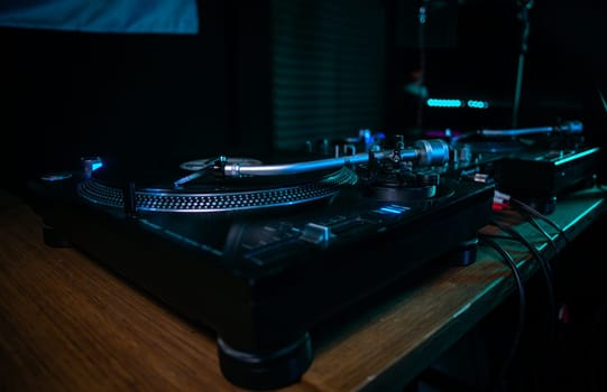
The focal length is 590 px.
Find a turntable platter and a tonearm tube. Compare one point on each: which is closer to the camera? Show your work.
Turntable platter: pixel (210, 189), depth: about 65.2 cm
Tonearm tube: pixel (397, 155), depth: about 71.9 cm
Depths: 65.2 < 71.9
Answer: turntable platter
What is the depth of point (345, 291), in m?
0.560
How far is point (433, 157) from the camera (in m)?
0.732
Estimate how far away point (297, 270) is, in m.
0.517
